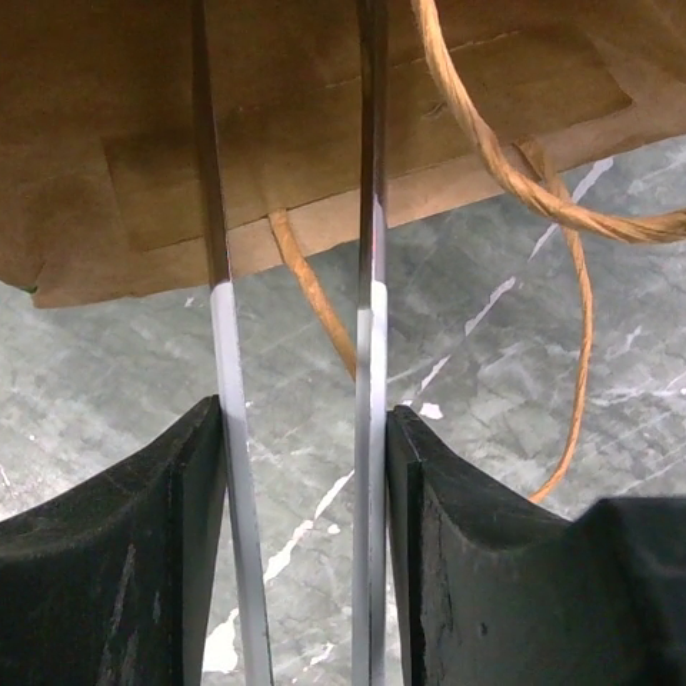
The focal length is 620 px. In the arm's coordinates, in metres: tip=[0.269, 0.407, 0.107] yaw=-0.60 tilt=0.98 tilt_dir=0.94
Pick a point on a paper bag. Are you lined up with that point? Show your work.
Paper bag: pixel (3, 107)
Where the gripper would land if it went straight down: (310, 414)
Error right in the picture ≈ -0.088 m
Error up in the picture ≈ 0.088 m
Picture right, in the arm's axes = (cos(yaw), sin(yaw)) = (cos(-0.60), sin(-0.60)) = (0.825, -0.565)
Picture up, in the arm's axes = (-sin(yaw), cos(yaw)) = (0.565, 0.825)
Move = error right × picture right + error up × picture up = -0.088 × (0.825, -0.565) + 0.088 × (0.565, 0.825) = (-0.023, 0.122) m
Goal = tip + move = (0.269, 0.407) + (-0.023, 0.122) = (0.246, 0.529) m
Length of the move = √((-0.023)² + 0.122²) = 0.124 m
Lined up (within 0.02 m)? 0.124 ≥ 0.02, so no
